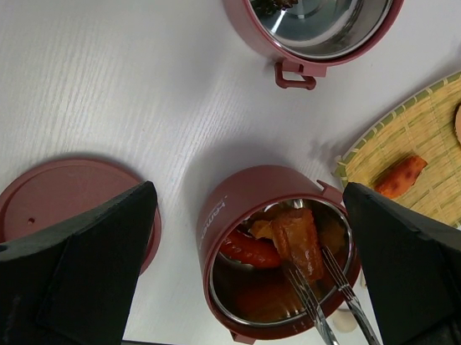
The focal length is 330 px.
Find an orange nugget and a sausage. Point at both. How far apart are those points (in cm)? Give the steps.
Orange nugget: at (402, 176), depth ≈ 37.2 cm
Sausage: at (239, 246), depth ≈ 33.2 cm
Offset in the image plane ≈ 19.6 cm
Depth offset = 37.2 - 33.2 = 4.0 cm
Straight-line distance = sqrt(offset in the image plane^2 + depth offset^2) = sqrt(19.6^2 + 4.0^2) = 20.0 cm
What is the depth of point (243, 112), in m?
0.324
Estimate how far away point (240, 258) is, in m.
0.337
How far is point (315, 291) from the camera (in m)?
0.323
